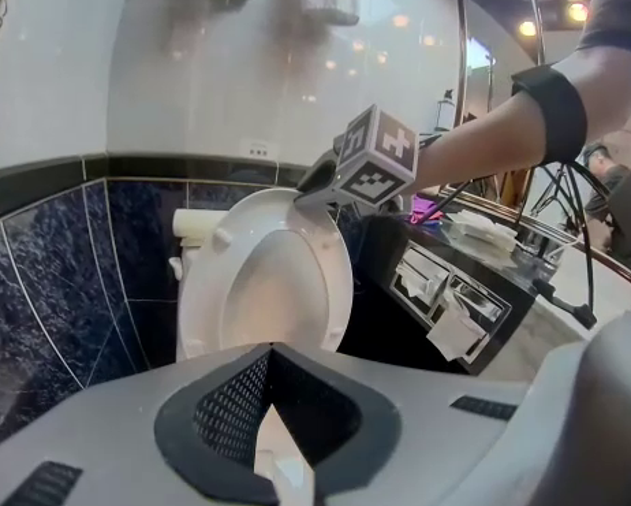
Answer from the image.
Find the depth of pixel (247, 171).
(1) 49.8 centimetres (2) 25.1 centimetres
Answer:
(1)
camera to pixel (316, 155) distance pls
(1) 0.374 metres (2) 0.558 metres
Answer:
(2)
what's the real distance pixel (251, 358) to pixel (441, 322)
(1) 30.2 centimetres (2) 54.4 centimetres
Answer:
(2)
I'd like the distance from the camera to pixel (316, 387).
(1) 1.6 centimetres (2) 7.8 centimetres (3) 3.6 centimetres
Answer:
(2)
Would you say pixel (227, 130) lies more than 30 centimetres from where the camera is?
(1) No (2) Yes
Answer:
(2)
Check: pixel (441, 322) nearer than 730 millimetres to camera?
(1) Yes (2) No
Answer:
(1)
